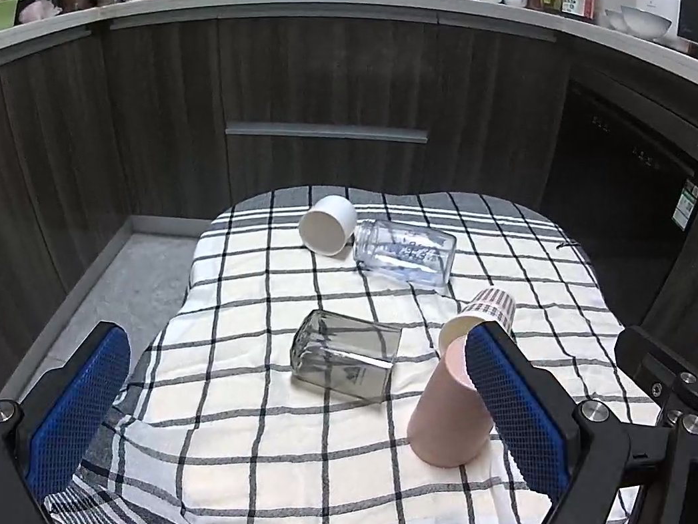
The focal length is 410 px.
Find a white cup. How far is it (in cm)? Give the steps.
Position in the image: (326, 227)
Edge pixels: (310, 249), (346, 198)
Size in pixels = sqrt((346 - 310)**2 + (249 - 198)**2) = 62 px
Physical size ~ 8.6 cm
Distance = focal length * physical size / size in pixels = 410 * 8.6 / 62 = 56.9 cm
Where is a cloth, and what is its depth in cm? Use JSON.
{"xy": [237, 480], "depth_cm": 28.3}
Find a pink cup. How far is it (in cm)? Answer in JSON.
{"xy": [452, 422], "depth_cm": 26.3}
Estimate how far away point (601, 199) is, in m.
0.80
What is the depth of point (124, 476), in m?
0.27
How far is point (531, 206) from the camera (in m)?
1.18
